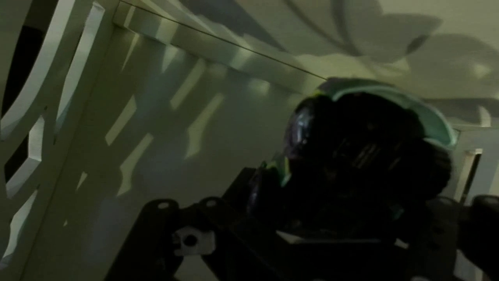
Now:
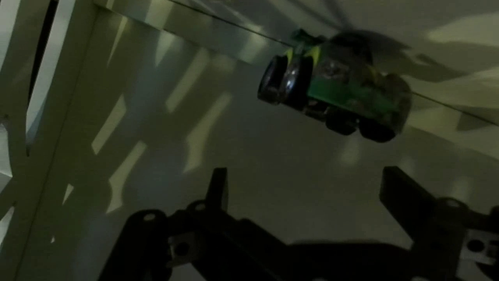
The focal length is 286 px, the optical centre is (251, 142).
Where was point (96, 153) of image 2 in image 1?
[109, 144]
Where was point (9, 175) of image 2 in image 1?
[39, 160]
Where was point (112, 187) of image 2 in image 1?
[122, 172]
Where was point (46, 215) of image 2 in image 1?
[60, 201]
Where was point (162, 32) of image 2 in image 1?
[168, 46]
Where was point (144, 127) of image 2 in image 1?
[151, 122]
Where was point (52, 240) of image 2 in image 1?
[65, 223]
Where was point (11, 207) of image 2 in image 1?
[35, 190]
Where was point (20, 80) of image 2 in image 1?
[58, 79]
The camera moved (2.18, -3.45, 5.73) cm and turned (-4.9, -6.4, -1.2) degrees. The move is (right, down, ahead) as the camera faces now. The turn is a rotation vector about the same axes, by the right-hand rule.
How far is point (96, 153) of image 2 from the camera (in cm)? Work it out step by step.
In image 1: (109, 144)
Lens distortion: small
Without the rotation = (109, 144) rotated by (4.9, 6.4, 1.2) degrees = (147, 117)
Disparity in x = 147 - 96 = 51 px
Pixels from centre = 147 - 251 = -104 px
Depth = (focal length × move right - pixels from centre × move ahead) / disparity = (286 × 2.18 - (-104) × 5.73) / 51 = (623.48 - (-595.92)) / 51 = 1219.4 / 51 = 23.9 cm
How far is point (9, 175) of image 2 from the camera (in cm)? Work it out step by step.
In image 1: (39, 160)
Lens distortion: small
Without the rotation = (39, 160) rotated by (4.9, 6.4, 1.2) degrees = (85, 131)
Disparity in x = 85 - 9 = 76 px
Pixels from centre = 85 - 251 = -166 px
Depth = (focal length × move right - pixels from centre × move ahead) / disparity = (286 × 2.18 - (-166) × 5.73) / 76 = (623.48 - (-951.18)) / 76 = 1574.66 / 76 = 20.7 cm
